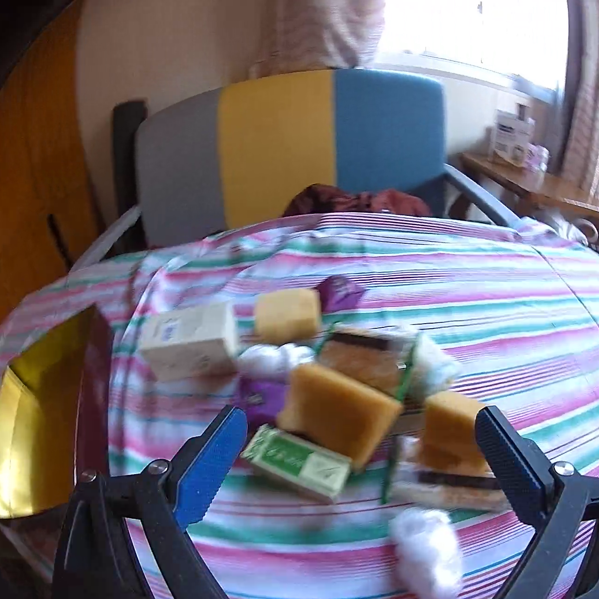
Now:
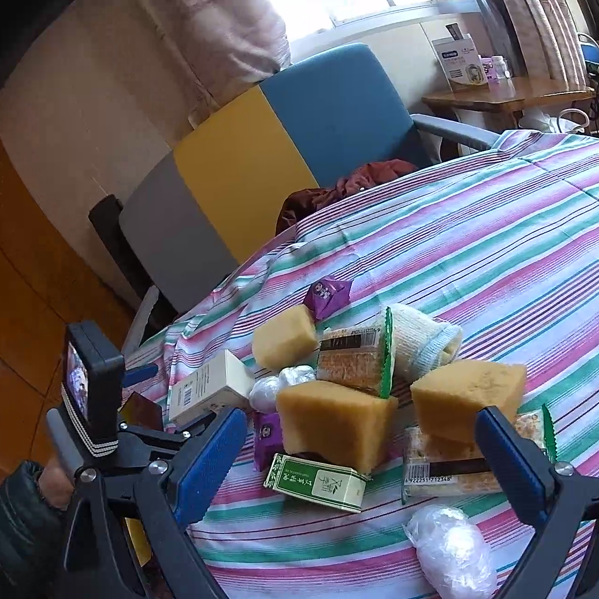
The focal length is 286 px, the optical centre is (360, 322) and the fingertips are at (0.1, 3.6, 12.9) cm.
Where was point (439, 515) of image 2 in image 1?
[430, 515]
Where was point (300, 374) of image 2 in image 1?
[303, 355]
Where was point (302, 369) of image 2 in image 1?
[304, 350]
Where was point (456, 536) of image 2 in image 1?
[442, 536]
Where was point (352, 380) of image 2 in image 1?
[367, 377]
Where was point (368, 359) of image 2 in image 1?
[392, 363]
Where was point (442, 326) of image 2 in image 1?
[450, 359]
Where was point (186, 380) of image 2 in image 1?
[167, 316]
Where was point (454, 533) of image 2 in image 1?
[441, 533]
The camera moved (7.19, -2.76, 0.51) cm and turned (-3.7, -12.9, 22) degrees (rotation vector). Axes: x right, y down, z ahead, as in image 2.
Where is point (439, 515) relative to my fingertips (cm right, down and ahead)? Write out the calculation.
Same point in image 1: (430, 515)
Lens distortion: too large to triangulate
Depth by eye ≈ 13.0 cm
Right of the camera ≈ 4.5 cm
Down from the camera ≈ 11.0 cm
Offset = (right, down, depth) − fingertips = (4.5, 11.0, 13.0) − (0.1, 3.6, 12.9) = (4.4, 7.4, 0.1) cm
Between the fingers? no
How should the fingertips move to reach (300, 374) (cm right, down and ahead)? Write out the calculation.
Same point in image 1: (303, 355)
Lens distortion: small
With the camera's turn undone = (303, 355) rotated by (3.7, 12.9, -22) degrees = (379, 343)
Parallax in x = 379 − 300 = 79 px
Pixels from centre = 379 − 360 = 19 px
Depth = (focal length × move right − pixels from centre × move ahead) ÷ parallax = (286 × 7.19 − 19 × 0.51) ÷ 79 = (2056.34 − 9.69) ÷ 79 = 2046.65 ÷ 79 = 25.9 cm
Right of the camera ≈ -5.5 cm
Down from the camera ≈ 4.9 cm
Offset = (right, down, depth) − fingertips = (-5.5, 4.9, 25.9) − (0.1, 3.6, 12.9) = (-5.6, 1.3, 13.0) cm
Between the fingers? no
